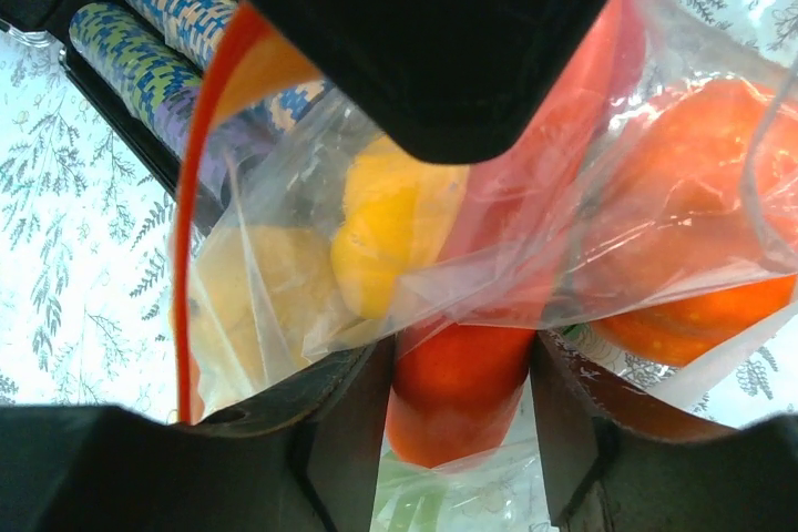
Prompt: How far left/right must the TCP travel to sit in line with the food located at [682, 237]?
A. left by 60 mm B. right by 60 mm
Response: B

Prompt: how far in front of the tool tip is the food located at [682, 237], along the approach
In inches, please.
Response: 0.3 in

